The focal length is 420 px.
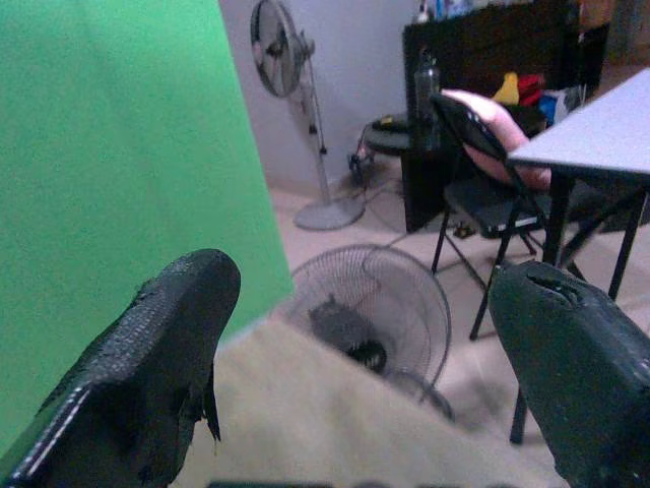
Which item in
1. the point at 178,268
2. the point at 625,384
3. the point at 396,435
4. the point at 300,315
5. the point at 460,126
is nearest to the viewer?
the point at 625,384

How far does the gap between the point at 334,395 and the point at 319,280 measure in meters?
0.540

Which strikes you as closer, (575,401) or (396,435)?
(575,401)

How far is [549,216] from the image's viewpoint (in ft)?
2.360

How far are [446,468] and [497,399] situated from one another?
2.876ft

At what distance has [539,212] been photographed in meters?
0.917

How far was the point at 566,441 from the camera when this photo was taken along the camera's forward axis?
7.4cm

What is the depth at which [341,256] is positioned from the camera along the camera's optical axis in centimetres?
86.1

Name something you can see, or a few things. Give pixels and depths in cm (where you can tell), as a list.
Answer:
- round black floor fan (373, 315): 93.3 cm
- green wall (111, 153)

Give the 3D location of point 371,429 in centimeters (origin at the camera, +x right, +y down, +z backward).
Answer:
(3.0, 13.5, -30.0)

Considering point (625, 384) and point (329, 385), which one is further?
point (329, 385)

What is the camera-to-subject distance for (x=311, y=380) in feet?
1.154

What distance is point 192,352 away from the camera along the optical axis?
0.245 feet

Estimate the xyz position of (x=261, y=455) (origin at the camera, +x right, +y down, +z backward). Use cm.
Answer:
(-4.9, 15.4, -29.9)

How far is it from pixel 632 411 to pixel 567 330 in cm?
1.6

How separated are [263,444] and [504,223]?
0.908 m

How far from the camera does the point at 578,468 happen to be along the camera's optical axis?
7.1cm

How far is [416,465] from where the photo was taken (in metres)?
0.272
